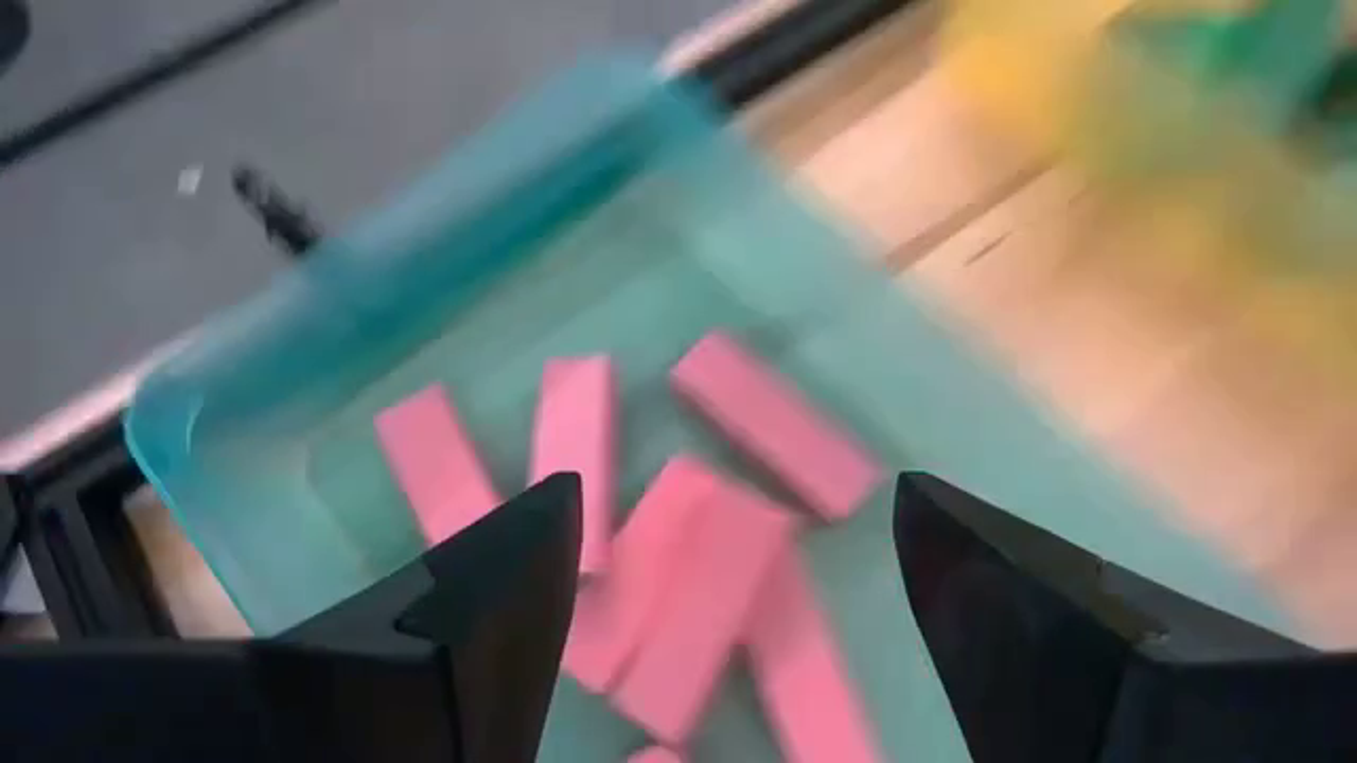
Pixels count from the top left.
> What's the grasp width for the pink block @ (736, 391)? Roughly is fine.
27 mm
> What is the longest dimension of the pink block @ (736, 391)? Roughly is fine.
77 mm
